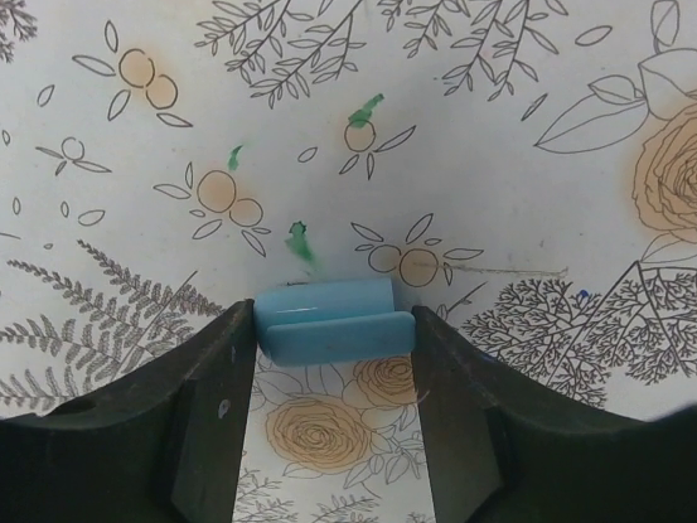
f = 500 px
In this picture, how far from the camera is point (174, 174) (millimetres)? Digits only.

135

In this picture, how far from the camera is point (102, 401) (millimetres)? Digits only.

76

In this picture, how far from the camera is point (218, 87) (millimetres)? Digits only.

122

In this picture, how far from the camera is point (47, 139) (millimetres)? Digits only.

133

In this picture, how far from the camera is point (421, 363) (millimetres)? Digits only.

126

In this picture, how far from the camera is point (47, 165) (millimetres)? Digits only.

137

